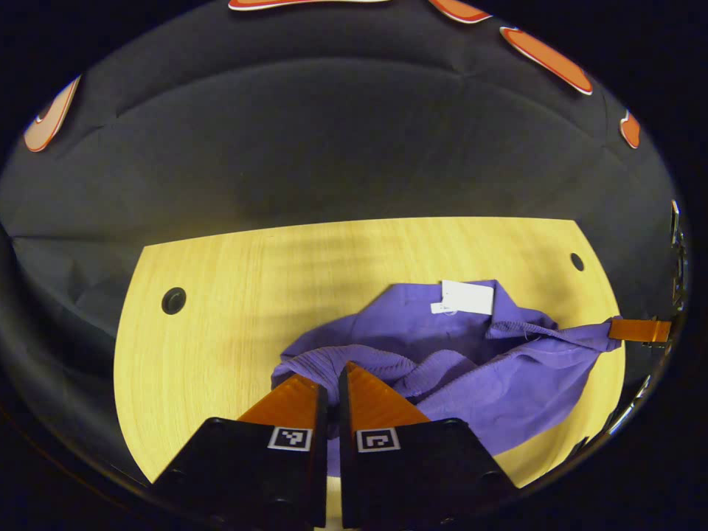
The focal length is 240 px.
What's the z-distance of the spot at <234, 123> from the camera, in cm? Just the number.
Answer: 16.5
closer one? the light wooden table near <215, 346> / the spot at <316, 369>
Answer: spot at <316, 369>
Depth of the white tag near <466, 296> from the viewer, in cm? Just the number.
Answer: 34.5
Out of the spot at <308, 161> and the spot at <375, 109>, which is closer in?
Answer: spot at <375, 109>
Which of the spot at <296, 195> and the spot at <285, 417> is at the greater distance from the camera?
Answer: spot at <296, 195>
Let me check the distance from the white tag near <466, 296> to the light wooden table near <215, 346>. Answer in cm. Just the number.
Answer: 40.2
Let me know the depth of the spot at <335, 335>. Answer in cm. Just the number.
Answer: 31.0
